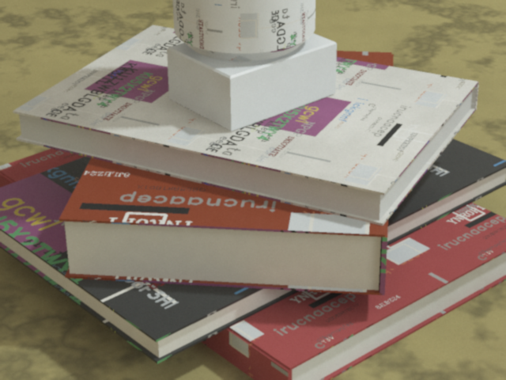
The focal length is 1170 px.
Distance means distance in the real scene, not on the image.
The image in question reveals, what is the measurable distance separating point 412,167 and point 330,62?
68 millimetres

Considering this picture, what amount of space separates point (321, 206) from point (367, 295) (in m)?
0.045

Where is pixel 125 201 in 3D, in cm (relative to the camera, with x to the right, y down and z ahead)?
(-5.2, 0.5, 47.2)

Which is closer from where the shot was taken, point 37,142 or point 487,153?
point 37,142

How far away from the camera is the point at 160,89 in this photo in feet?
1.757

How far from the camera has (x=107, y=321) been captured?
46.3 cm

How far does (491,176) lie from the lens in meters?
0.553

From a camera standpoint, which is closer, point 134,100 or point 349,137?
point 349,137

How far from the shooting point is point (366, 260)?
1.492 feet

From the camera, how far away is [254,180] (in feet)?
1.552

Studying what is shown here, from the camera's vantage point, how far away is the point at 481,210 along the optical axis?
21.24 inches

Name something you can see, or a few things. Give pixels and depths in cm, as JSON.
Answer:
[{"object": "box", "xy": [251, 82], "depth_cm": 49.1}]

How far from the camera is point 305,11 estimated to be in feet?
1.622

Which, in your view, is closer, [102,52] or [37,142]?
[37,142]

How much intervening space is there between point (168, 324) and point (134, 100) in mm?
124

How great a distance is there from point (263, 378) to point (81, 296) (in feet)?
0.273

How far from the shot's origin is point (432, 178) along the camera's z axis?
545 millimetres

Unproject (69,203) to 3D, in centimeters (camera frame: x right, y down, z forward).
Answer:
(-7.4, 0.5, 47.1)
